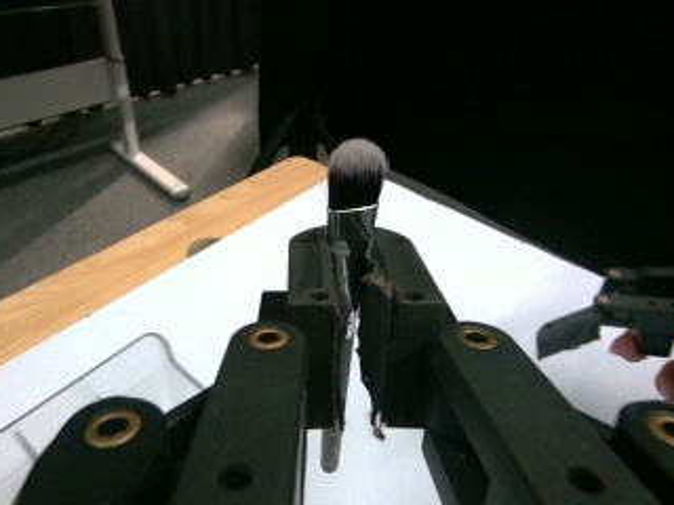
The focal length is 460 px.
**Distance of the brush at <357, 175> from the lens? (Unit: mm)**
94 mm

**Check whether the distance from the camera to point <628, 337> is below 200 mm.**
No

**Checking: how far is point <137, 114> from my camera right now? (Unit: mm)**
2070 mm

**Distance from the brush at <357, 175> to point <224, 43>? (Unit: mm)**
2613 mm

**Which of these two is further from the camera: point <630, 398>, point <154, 22>?**
Point <154, 22>

**How much further from the camera does point <224, 43> appear to be than point <538, 167>? (Unit: mm)**
1202 mm

